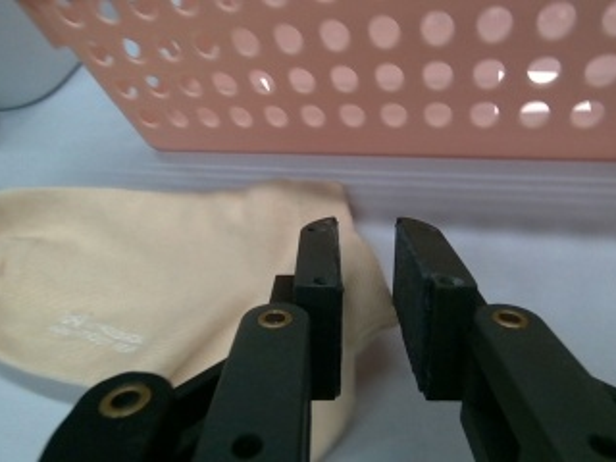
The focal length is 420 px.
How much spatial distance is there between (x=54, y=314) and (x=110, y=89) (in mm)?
91

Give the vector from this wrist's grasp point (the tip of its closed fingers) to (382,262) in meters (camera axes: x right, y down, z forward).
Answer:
(0.007, 0.001, 0.016)

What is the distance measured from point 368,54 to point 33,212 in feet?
0.482

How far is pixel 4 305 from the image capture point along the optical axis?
5.99 inches

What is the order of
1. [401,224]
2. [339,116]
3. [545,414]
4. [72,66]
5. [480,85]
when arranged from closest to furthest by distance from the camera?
1. [545,414]
2. [401,224]
3. [480,85]
4. [339,116]
5. [72,66]

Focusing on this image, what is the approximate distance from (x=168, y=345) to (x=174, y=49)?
100 millimetres

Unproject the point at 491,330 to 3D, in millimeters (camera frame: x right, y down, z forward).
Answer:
(30, 16, 67)

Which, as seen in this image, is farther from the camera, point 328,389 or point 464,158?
point 464,158

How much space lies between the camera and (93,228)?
0.547 ft

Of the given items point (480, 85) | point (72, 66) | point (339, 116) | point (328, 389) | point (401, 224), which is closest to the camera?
point (328, 389)

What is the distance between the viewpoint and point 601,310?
111 millimetres

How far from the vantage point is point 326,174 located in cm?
16.9

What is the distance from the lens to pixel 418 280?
0.260 ft

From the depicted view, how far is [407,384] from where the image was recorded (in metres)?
0.114

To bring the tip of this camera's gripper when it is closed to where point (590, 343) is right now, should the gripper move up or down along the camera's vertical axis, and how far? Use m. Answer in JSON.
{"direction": "down", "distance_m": 0.022}

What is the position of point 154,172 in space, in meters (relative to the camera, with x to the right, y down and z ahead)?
(-0.070, -0.027, 0.196)

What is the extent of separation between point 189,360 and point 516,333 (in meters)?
0.079

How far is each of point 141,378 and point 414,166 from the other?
0.126 metres

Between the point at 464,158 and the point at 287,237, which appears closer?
the point at 287,237

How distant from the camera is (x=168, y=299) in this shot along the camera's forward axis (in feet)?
0.424

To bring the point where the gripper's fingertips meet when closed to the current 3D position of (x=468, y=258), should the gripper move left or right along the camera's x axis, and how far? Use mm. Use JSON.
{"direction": "right", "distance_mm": 36}

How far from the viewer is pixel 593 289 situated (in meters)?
0.115

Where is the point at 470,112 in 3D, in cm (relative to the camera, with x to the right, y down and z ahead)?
(5.4, -3.9, 13.5)

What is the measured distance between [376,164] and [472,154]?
0.036 m

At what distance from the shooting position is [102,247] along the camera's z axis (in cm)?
15.9

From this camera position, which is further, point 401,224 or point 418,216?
point 418,216

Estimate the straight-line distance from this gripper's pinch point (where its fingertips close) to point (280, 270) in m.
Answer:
0.029
